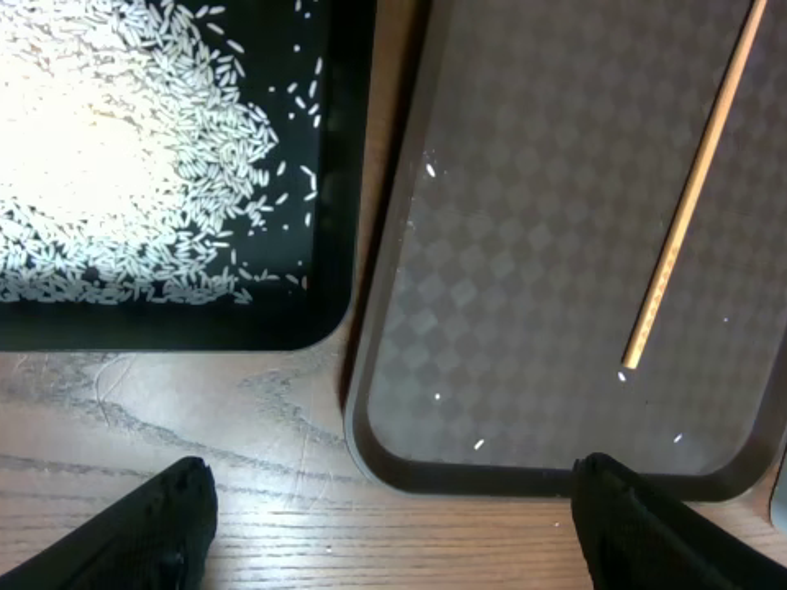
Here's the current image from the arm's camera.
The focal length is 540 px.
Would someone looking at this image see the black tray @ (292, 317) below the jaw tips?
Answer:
no
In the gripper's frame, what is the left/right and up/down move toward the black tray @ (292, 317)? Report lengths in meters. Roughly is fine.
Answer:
left by 0.04m, down by 0.04m
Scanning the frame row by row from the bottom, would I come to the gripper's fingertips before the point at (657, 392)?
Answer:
yes
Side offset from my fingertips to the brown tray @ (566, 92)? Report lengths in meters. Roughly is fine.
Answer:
right by 0.09m
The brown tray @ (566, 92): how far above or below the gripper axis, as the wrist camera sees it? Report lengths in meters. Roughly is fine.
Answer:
up by 0.05m
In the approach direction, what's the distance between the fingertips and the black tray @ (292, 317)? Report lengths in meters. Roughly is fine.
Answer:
0.14m
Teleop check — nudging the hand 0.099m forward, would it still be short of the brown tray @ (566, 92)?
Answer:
yes
